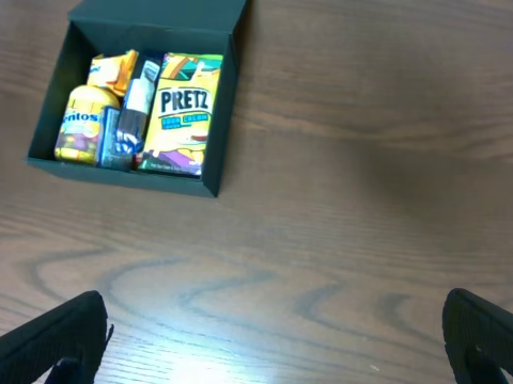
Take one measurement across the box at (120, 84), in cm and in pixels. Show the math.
Actual span ≈ 21.1 cm
Endpoints: (52, 76), (233, 99)
Apparent span = √((233 − 52)² + (99 − 76)²) = 182 px
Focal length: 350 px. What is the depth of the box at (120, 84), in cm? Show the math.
Distance = focal length × actual span ÷ apparent span = 350 × 21.1 ÷ 182 = 40.6 cm
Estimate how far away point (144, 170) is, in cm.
38.9
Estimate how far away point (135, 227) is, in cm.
42.7
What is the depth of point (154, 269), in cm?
41.5
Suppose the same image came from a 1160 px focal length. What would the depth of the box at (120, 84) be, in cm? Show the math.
Distance = focal length × actual span ÷ apparent span = 1160 × 21.1 ÷ 182 = 134.5 cm
